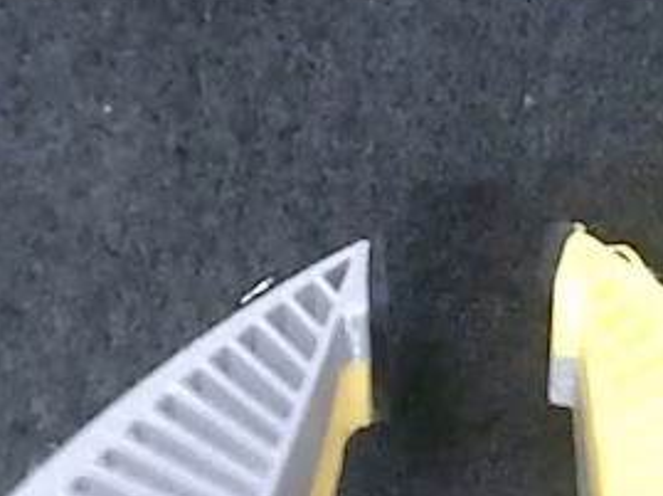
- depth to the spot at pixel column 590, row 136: 0.141 m
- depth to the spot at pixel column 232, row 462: 0.095 m
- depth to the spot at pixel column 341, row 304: 0.116 m
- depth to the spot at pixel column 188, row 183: 0.140 m
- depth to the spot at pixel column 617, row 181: 0.141 m
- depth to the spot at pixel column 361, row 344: 0.117 m
